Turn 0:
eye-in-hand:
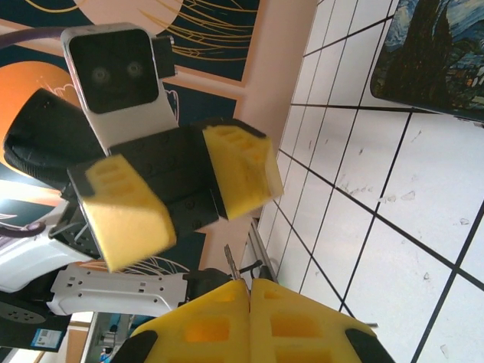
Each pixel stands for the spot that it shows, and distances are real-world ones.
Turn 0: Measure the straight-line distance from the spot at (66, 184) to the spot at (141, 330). Around 21.4 cm.
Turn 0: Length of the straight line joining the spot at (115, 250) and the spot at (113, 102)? Around 9.0 cm.
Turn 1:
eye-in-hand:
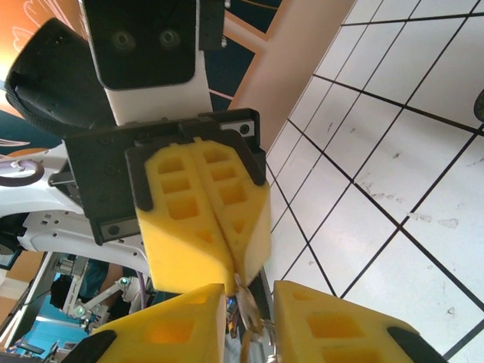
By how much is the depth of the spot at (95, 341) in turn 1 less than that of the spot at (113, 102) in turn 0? 10.7 cm.
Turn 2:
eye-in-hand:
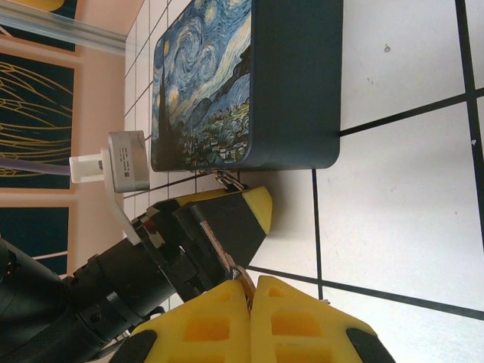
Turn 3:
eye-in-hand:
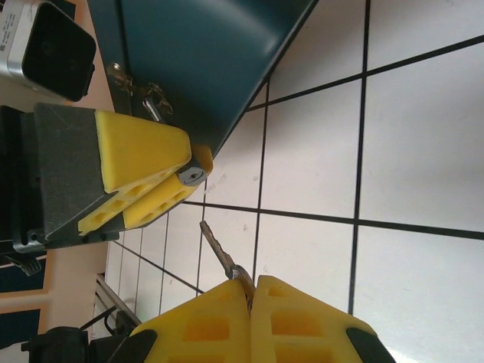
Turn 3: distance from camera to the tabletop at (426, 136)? Around 17.0 cm.
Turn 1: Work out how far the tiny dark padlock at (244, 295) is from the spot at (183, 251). Around 2.4 cm.
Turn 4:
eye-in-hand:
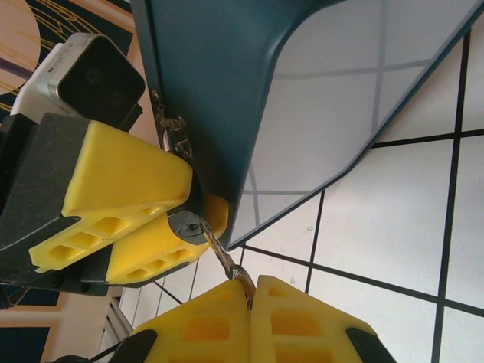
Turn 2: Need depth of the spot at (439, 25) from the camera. Around 15.2 cm.
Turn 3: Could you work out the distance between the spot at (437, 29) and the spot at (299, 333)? Around 18.6 cm.
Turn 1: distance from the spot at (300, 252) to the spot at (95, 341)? Around 37.0 cm.
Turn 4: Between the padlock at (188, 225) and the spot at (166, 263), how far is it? Around 4.1 cm.
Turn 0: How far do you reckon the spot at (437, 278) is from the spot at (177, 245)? Around 67.3 cm.
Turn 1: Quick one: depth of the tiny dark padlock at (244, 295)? Around 9.7 cm.
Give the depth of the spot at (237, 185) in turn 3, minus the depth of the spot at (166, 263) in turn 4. 16.7 cm.
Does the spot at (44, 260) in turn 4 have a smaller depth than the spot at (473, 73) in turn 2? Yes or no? Yes.
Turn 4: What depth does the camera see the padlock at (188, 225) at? Around 11.3 cm.
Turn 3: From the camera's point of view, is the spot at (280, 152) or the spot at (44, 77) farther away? The spot at (280, 152).
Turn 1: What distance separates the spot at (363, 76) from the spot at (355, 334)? Around 43.9 cm.
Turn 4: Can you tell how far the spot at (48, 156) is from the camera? Around 10.4 cm.
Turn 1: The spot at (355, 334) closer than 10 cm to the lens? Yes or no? Yes.
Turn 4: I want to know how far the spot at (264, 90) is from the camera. Around 8.2 cm.
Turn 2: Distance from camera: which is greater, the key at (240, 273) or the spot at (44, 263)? The spot at (44, 263).
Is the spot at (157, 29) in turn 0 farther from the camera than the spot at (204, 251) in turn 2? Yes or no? Yes.
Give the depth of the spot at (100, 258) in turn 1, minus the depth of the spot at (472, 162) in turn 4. 25.1 cm.
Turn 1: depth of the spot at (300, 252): Around 40.8 cm.
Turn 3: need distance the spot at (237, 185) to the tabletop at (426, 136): Around 18.0 cm.
